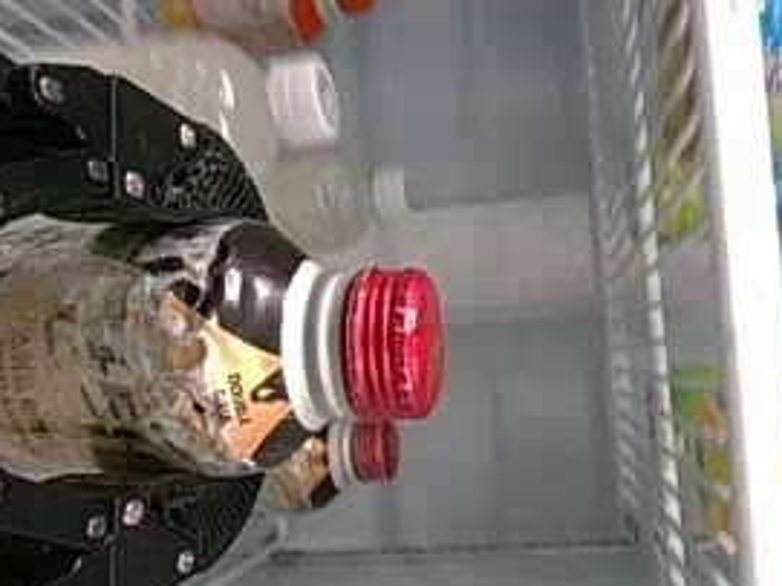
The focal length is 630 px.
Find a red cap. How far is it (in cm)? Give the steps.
Location: (396, 321)
Edge pixels: (393, 269), (393, 417)
Size in the image = 417 - 269 = 148 px
Physical size: about 3.8 cm
Depth = focal length * physical size / size in the image = 630 * 3.8 / 148 = 16.2 cm
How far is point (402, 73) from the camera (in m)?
0.53
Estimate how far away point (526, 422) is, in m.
0.51
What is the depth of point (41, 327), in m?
0.15
